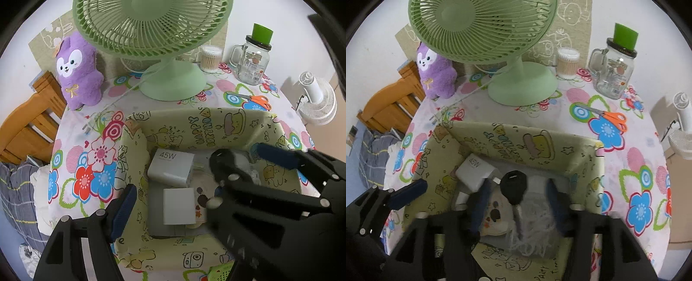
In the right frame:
- Need the closer of the scissors seen at column 611, row 117 and the surface at column 573, row 96 to the camera.
(A) the surface at column 573, row 96 (B) the scissors seen at column 611, row 117
- B
- Which one is closer up, the surface at column 608, row 130 or the green fan seen at column 521, row 84?
(A) the green fan seen at column 521, row 84 (B) the surface at column 608, row 130
- B
- Work out how far the surface at column 534, row 76 is from the camera's viewpoint.
(A) 76.7 centimeters (B) 28.1 centimeters (C) 46.4 centimeters (D) 17.0 centimeters
- B
- Is the surface at column 591, row 129 nearer to the camera than the surface at column 445, row 184, or the other way round?
(A) the surface at column 445, row 184 (B) the surface at column 591, row 129
- A
- In three-dimensional space, how far apart are the surface at column 534, row 76 and the surface at column 445, row 184?
(A) 16.2 centimeters (B) 51.4 centimeters (C) 28.8 centimeters (D) 9.1 centimeters
- C
- If you measured straight from the green fan seen at column 521, row 84 to the surface at column 591, row 129 with a ruler, what would you get?
(A) 10.8 centimeters (B) 17.7 centimeters (C) 6.5 centimeters
- B
